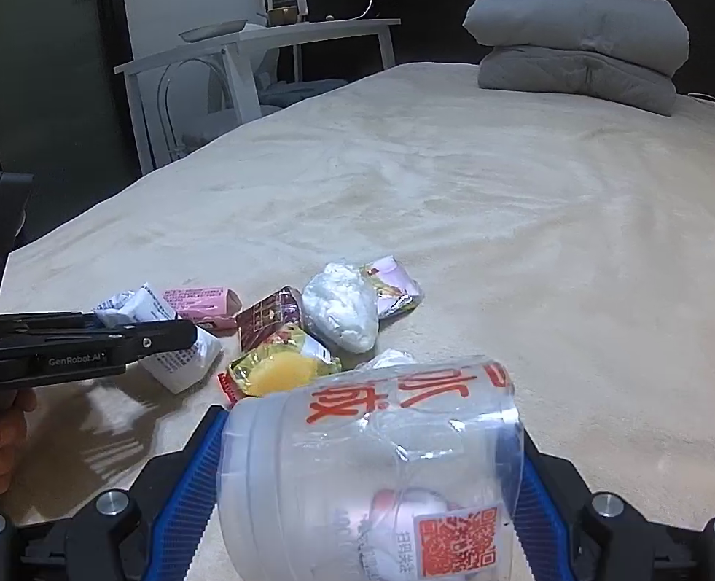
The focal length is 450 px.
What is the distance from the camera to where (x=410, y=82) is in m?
1.279

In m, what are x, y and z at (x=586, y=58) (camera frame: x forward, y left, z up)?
(1.023, -0.645, 0.661)

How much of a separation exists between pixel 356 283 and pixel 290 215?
23.0 cm

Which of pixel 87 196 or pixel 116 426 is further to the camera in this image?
pixel 87 196

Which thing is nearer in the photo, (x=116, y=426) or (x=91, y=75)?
(x=116, y=426)

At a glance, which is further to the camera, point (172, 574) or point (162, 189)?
point (162, 189)

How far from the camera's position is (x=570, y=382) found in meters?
0.245

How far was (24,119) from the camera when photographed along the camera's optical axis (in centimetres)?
106.7

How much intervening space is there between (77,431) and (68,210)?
54.86 inches

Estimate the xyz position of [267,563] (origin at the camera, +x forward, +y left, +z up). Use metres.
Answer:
(0.087, 0.020, -0.062)

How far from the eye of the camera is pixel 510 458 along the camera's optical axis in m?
0.085

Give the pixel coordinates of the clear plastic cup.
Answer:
(370,491)

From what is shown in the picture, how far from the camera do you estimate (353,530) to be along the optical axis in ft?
0.279

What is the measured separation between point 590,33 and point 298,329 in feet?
4.080

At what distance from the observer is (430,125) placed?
79.3 cm

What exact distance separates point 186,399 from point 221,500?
0.654 ft

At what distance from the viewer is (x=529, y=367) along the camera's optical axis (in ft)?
0.852

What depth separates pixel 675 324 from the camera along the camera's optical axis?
27.2 cm
